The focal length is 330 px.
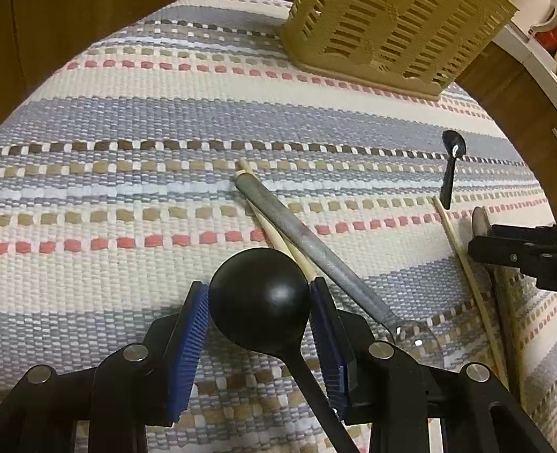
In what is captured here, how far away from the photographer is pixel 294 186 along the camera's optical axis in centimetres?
19.2

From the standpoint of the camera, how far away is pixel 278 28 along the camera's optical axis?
0.265m

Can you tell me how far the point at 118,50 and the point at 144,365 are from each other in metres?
0.214

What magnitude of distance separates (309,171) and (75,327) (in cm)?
15.7

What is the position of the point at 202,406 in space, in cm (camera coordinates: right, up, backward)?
(-3.1, -7.7, -12.3)

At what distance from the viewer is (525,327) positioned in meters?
0.224

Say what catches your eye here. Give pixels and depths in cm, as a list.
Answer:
- basket [394,15]: 19.9 cm
- black ladle [259,302]: 10.9 cm

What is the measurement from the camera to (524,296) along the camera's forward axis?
239mm

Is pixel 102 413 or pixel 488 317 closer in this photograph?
pixel 102 413

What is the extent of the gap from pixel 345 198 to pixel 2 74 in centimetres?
43.1

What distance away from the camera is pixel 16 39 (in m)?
0.243

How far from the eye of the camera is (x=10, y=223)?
0.120m

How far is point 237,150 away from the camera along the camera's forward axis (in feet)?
0.616

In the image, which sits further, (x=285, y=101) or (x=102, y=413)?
(x=285, y=101)

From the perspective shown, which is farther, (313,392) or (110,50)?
(110,50)

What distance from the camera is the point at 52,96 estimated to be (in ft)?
0.510

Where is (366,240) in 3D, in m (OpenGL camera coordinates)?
(0.053, -0.009, -0.195)

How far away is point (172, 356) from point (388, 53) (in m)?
0.268
